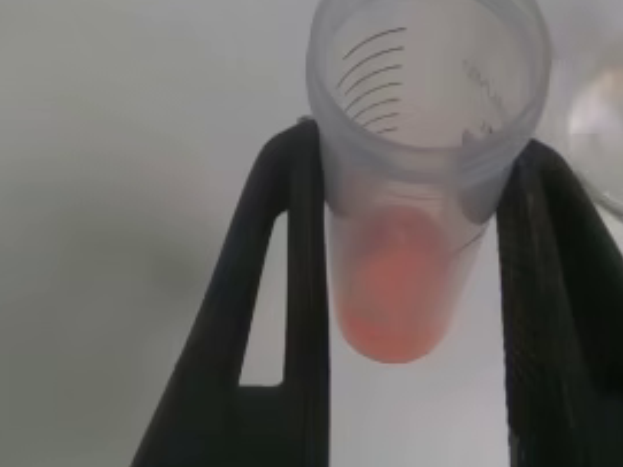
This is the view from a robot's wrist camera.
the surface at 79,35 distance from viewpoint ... 305 millimetres.
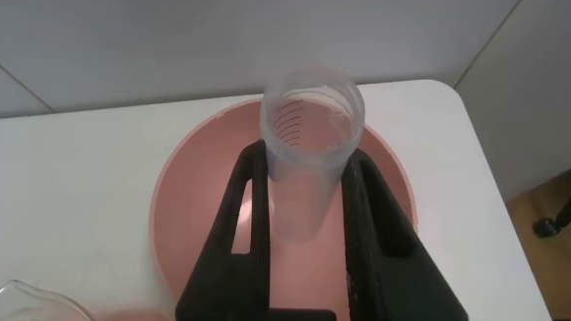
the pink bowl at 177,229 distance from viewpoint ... 191 millimetres.
